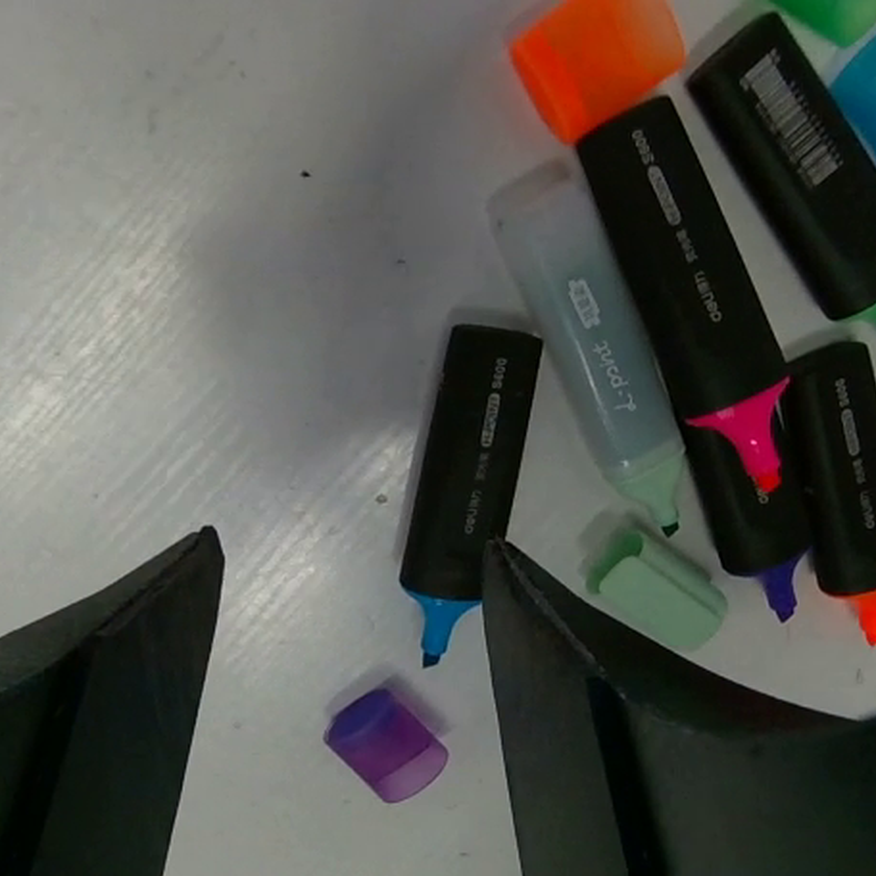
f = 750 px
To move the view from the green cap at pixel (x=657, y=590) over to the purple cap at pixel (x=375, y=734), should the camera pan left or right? Left
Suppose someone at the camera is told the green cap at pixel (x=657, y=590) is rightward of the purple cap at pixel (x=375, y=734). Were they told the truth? Yes
